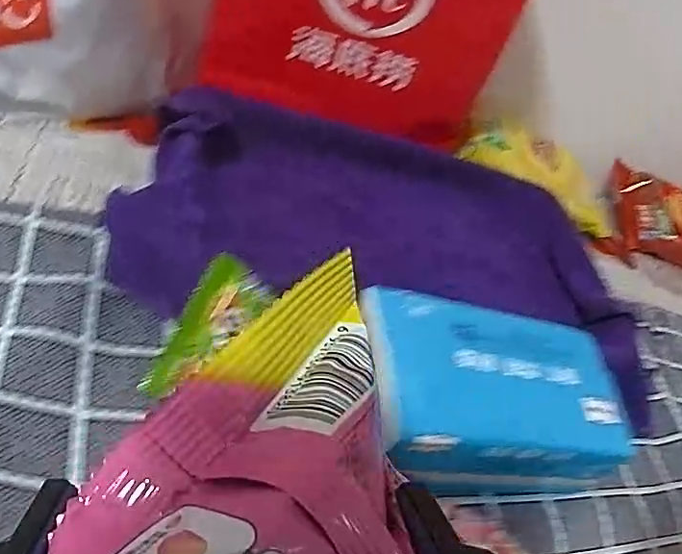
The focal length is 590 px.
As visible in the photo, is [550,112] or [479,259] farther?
[550,112]

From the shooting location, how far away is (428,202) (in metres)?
0.486

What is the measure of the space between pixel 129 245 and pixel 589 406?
25.6 centimetres

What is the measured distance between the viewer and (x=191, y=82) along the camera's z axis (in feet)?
1.559

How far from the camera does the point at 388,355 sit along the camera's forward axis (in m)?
0.265

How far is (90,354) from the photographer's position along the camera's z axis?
10.57 inches

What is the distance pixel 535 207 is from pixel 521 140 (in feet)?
0.288

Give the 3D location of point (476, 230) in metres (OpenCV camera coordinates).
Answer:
(0.113, -0.040, 0.483)

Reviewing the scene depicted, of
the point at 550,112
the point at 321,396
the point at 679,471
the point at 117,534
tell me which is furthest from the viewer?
the point at 550,112

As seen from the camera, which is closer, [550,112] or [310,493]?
[310,493]

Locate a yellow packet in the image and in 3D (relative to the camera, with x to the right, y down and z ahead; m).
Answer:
(537, 166), at (0.195, -0.110, 0.555)

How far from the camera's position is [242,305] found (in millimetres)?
260

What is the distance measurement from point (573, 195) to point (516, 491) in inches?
14.20

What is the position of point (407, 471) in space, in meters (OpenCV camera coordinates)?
(0.032, 0.088, 0.262)

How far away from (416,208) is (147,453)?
407 mm

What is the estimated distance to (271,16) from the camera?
1.359ft

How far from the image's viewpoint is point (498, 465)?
0.269 meters

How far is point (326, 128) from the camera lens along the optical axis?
0.467 meters

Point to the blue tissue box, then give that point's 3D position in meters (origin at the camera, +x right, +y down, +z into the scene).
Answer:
(499,390), at (0.077, 0.052, 0.273)
